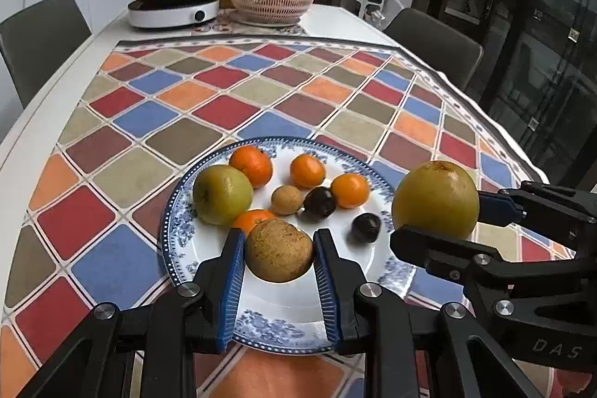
Could you tell me the width of the green apple at pixel <222, 194>?
Answer:
0.048 metres
Depth of the green apple at pixel <222, 194> from the viewer?
Answer:
0.209 metres
For this photo, is the brown fruit at pixel <279, 250> or the blue-patterned plate at pixel <282, 334> closer to the camera?
Answer:
the brown fruit
